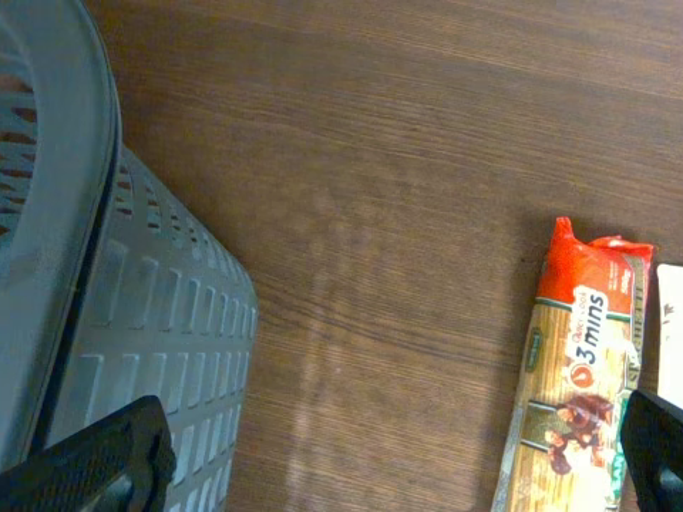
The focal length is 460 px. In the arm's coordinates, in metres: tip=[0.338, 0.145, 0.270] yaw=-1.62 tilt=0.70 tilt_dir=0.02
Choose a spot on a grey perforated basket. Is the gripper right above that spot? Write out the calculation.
Grey perforated basket: pixel (44, 343)
Where the gripper would land: (416, 384)
Error right in the image ≈ -0.067 m
Error up in the image ≈ 0.015 m
Image right, in the arm's axes = (cos(yaw), sin(yaw)) = (cos(-1.62), sin(-1.62)) = (-0.049, -0.999)
Image up, in the arm's axes = (-sin(yaw), cos(yaw)) = (0.999, -0.049)
Move = error right * image right + error up * image up = -0.067 * (-0.049, -0.999) + 0.015 * (0.999, -0.049) = (0.018, 0.066) m
Target = tip + move = (0.338, 0.145) + (0.018, 0.066) = (0.356, 0.211) m
Distance to move = sqrt(0.018^2 + 0.066^2) = 0.068 m
Lined up (within 0.02 m)? 0.068 >= 0.02, so no
